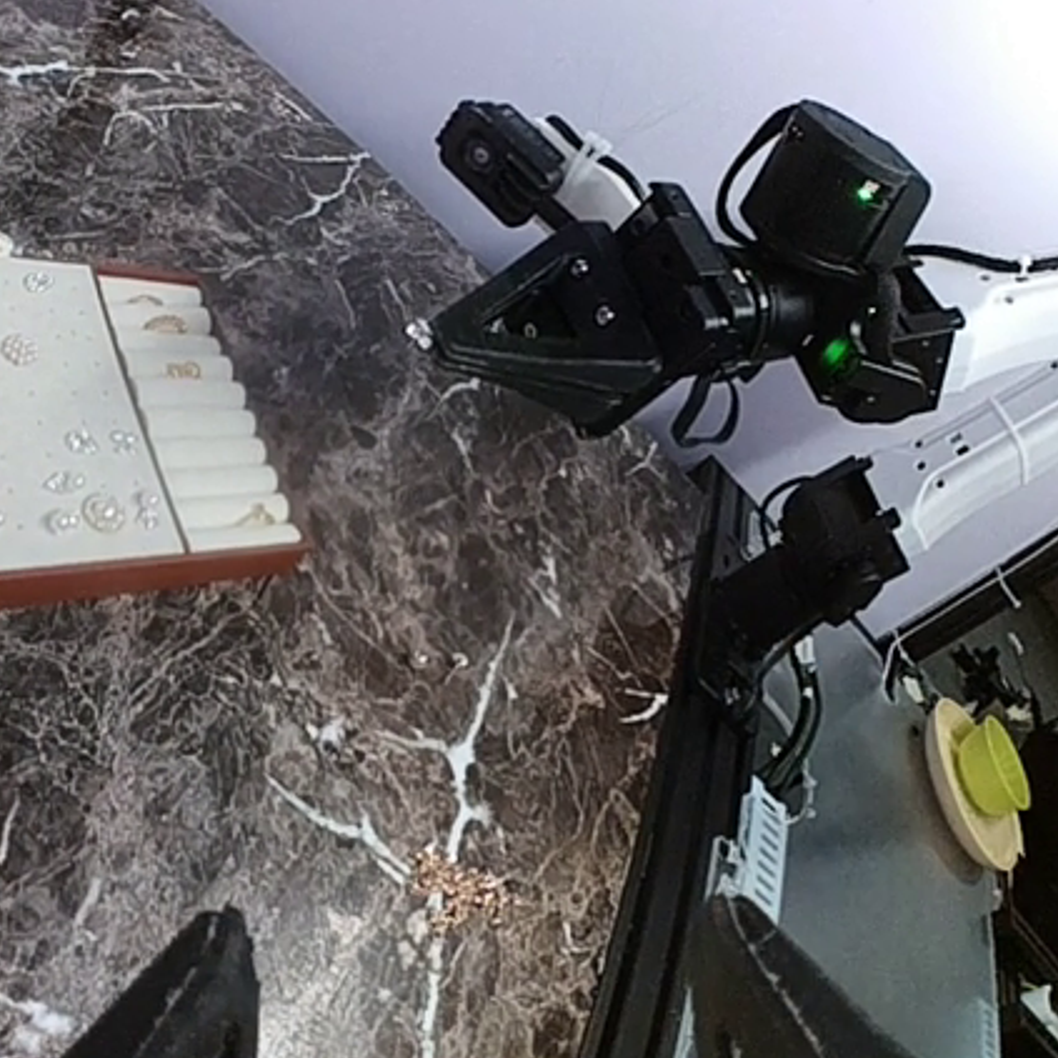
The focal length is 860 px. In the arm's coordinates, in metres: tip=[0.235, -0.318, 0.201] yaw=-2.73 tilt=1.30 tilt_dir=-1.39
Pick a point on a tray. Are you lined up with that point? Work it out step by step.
Tray: pixel (28, 599)
Going straight down, the gripper lands at: (58, 1047)
Gap right in the picture ≈ -0.048 m
Gap up in the picture ≈ 0.142 m
Picture right, in the arm's axes = (cos(yaw), sin(yaw)) = (cos(-2.73), sin(-2.73)) = (-0.916, -0.400)
Picture up, in the arm's axes = (-sin(yaw), cos(yaw)) = (0.400, -0.916)
Move = gap right · picture right + gap up · picture up = -0.048 · (-0.916, -0.400) + 0.142 · (0.400, -0.916) = (0.101, -0.111) m
Goal = tip + move = (0.235, -0.318) + (0.101, -0.111) = (0.336, -0.429) m
Length of the move = √(0.101² + (-0.111)²) = 0.150 m
Lined up (within 0.02 m)? 0.150 ≥ 0.02, so no
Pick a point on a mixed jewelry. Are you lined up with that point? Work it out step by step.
Mixed jewelry: pixel (53, 486)
Going straight down, the gripper lands at: (58, 1047)
Gap right in the picture ≈ -0.057 m
Gap up in the picture ≈ 0.178 m
Picture right, in the arm's axes = (cos(yaw), sin(yaw)) = (cos(-2.73), sin(-2.73)) = (-0.916, -0.400)
Picture up, in the arm's axes = (-sin(yaw), cos(yaw)) = (0.400, -0.916)
Move = gap right · picture right + gap up · picture up = -0.057 · (-0.916, -0.400) + 0.178 · (0.400, -0.916) = (0.123, -0.140) m
Goal = tip + move = (0.235, -0.318) + (0.123, -0.140) = (0.358, -0.458) m
Length of the move = √(0.123² + (-0.140)²) = 0.186 m
Lined up (within 0.02 m)? 0.186 ≥ 0.02, so no
